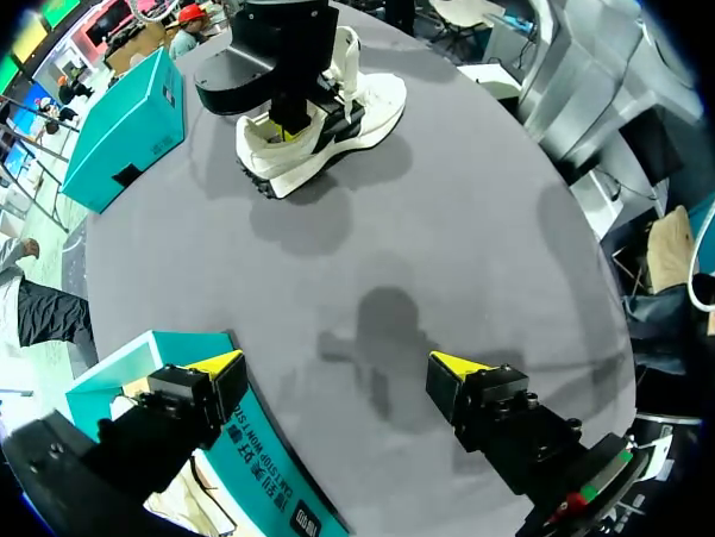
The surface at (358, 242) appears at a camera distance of 12.5 in.
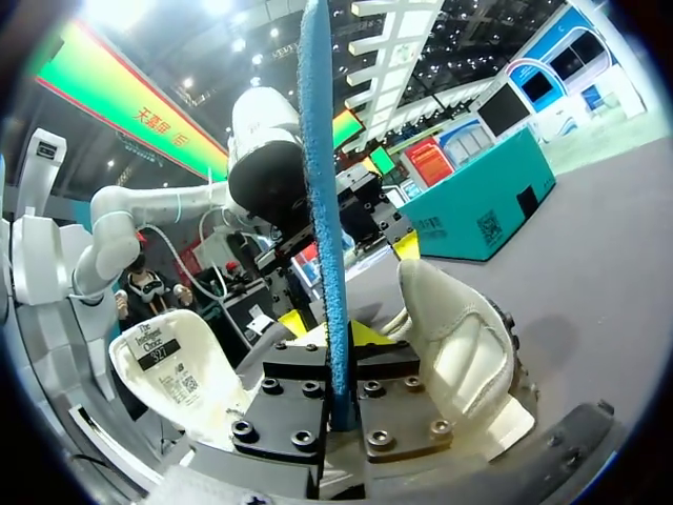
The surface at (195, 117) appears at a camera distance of 178.4 in.
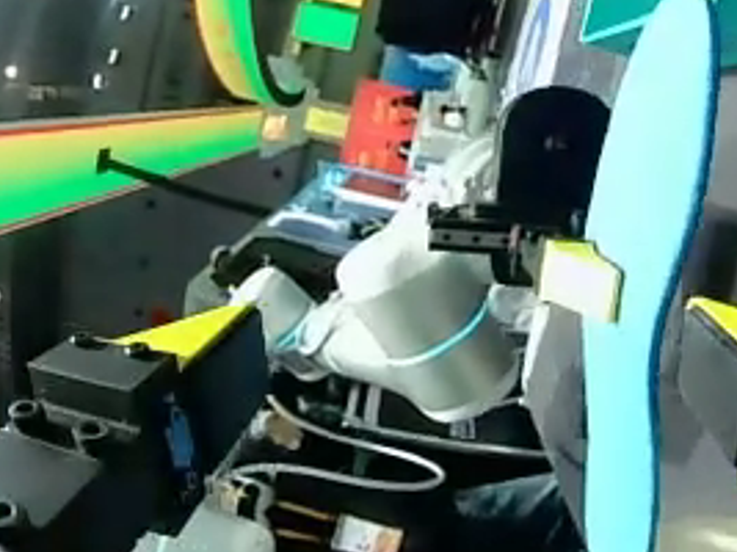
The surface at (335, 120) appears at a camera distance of 332.0 in.
